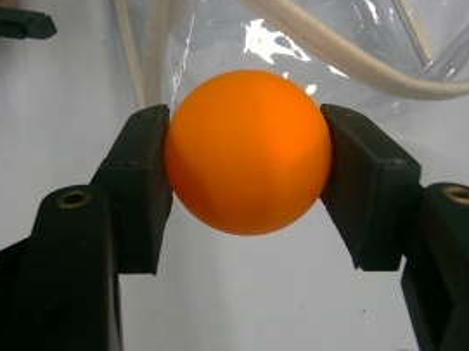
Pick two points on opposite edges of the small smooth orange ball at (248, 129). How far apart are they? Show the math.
Real size ~ 4.2 cm
Edges: (248, 71), (248, 234)
Size in pixels = 234 - 71 = 163 px
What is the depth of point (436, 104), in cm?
31.1
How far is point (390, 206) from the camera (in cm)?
7.7
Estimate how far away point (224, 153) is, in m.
0.088
